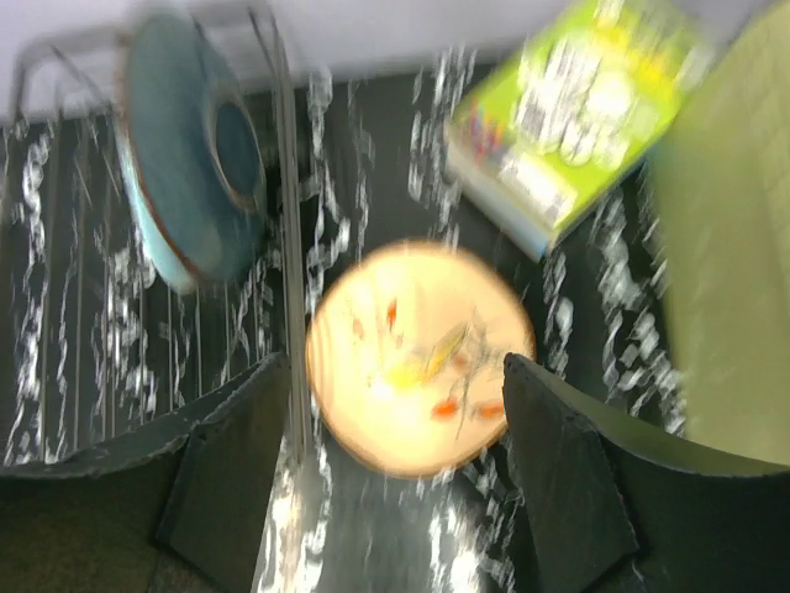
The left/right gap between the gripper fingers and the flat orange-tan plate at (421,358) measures 2.2 cm to the right.
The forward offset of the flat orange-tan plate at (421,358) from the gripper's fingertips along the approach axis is 16.6 cm.
